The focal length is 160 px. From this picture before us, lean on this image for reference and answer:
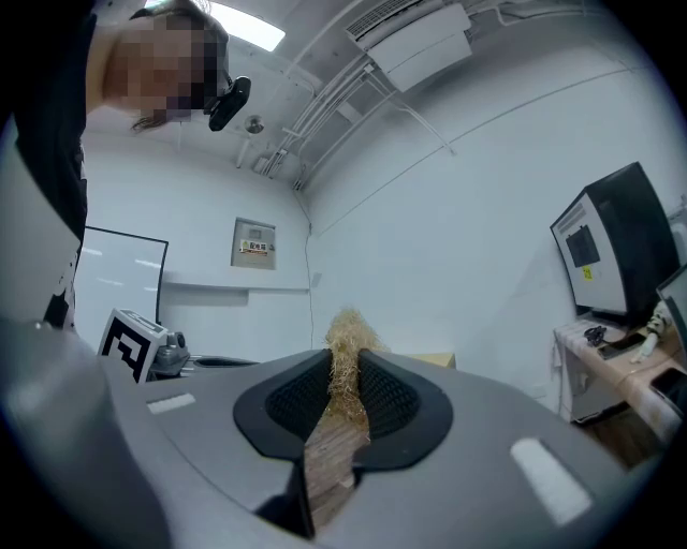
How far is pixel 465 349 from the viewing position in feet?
2.658

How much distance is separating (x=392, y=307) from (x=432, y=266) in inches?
17.07

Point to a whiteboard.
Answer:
(119, 280)

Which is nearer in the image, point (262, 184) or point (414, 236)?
point (414, 236)

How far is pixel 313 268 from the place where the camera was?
1.935 meters

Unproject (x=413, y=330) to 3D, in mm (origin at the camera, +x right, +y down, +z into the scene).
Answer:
(493, 431, 1077)

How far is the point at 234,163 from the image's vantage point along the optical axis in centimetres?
167.7

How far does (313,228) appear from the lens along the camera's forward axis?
212.0cm

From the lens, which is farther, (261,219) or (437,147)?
(261,219)

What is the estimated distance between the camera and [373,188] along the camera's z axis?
57.91 inches

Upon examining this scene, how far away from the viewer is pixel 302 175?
2131mm

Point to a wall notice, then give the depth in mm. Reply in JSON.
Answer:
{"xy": [256, 246], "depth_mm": 1645}

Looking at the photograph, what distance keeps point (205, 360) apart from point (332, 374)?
0.685ft

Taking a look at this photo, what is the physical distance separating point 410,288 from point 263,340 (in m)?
1.415

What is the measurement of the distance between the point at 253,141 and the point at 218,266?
1552mm

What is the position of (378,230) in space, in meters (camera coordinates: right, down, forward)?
(0.292, -0.365, 1.391)

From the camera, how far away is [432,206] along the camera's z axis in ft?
3.462

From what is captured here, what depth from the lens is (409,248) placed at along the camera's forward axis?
1.168 meters

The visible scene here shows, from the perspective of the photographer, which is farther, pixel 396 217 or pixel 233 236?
pixel 233 236
